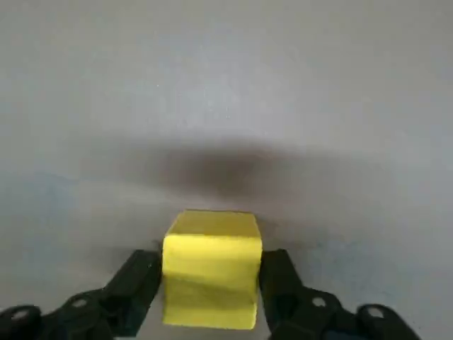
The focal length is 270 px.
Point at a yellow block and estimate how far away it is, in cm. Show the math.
Pixel: (211, 269)
Edge pixels: (162, 266), (259, 271)
Apparent size = sqrt((259 - 162)^2 + (271 - 266)^2) = 97 px
Physical size ≈ 4.7 cm
Distance = focal length * physical size / apparent size = 270 * 4.7 / 97 = 13.1 cm
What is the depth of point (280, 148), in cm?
17.7
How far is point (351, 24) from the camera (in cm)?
16.8
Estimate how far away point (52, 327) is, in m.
0.09
